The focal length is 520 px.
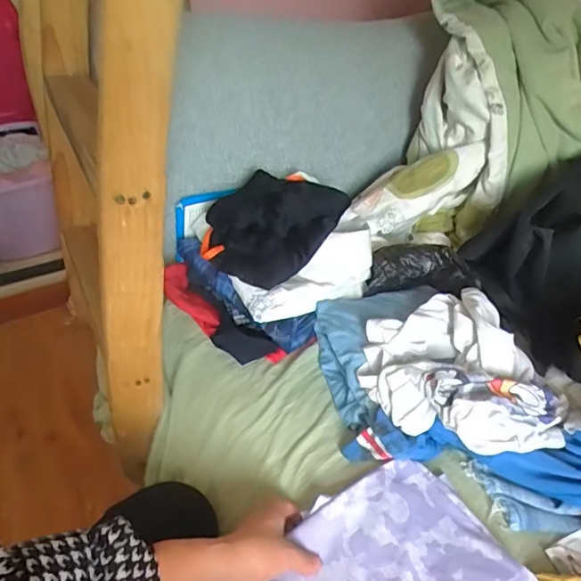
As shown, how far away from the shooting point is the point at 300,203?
0.82m

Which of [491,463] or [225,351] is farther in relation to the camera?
[225,351]

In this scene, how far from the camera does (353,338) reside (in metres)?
0.72

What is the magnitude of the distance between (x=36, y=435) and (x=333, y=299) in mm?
861

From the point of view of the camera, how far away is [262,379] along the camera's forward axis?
0.73 metres

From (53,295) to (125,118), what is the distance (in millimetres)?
1157

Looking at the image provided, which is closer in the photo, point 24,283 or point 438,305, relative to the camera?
point 438,305

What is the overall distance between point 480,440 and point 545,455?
0.09 m

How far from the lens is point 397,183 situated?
2.919 feet

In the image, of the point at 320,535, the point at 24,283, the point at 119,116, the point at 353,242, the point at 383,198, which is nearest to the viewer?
the point at 119,116

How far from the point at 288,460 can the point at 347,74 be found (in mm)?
722

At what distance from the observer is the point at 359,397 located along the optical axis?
68.6cm

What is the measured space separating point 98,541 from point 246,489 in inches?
9.90

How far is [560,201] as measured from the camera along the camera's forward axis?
2.581 ft

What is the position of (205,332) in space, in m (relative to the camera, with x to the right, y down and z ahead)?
(-0.128, 0.064, 0.782)

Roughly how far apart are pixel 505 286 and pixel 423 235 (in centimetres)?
20.8

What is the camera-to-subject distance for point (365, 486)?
2.019 feet

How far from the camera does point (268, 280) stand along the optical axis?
0.74m

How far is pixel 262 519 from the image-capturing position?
20.80 inches

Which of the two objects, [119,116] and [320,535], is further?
[320,535]

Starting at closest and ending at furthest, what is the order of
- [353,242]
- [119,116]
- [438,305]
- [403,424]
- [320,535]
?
[119,116]
[320,535]
[403,424]
[438,305]
[353,242]

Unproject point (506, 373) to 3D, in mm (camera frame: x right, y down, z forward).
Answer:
(279, 107, 670)

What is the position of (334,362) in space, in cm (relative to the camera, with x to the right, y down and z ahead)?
(6.4, 10.4, 75.2)
